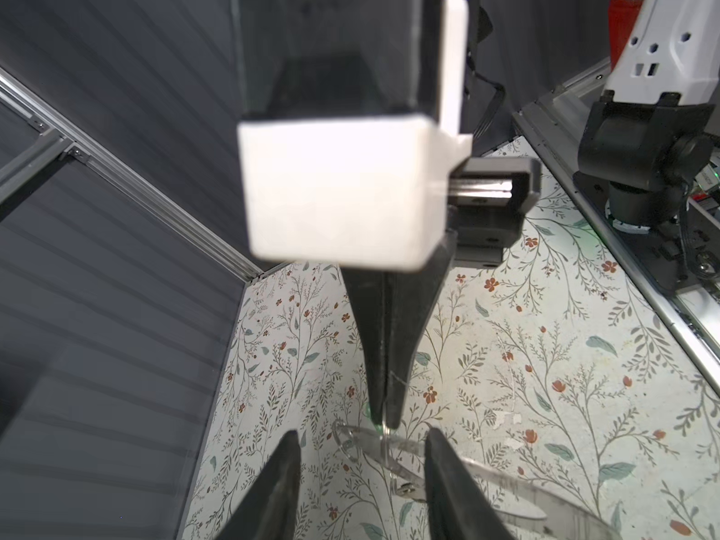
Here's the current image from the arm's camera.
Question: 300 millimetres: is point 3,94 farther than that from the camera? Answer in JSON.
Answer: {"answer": true}

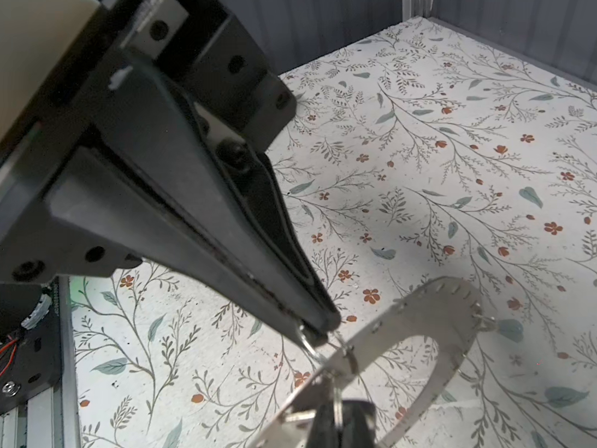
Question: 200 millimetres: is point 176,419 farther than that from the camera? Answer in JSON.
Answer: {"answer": true}

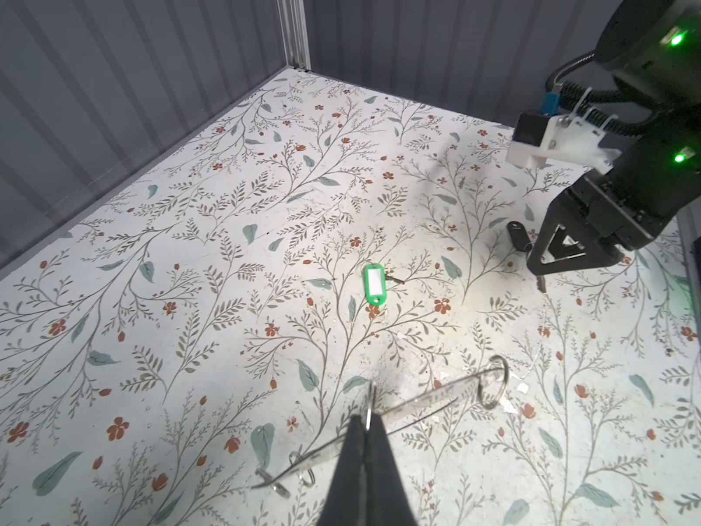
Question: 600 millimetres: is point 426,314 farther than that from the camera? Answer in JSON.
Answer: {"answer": false}

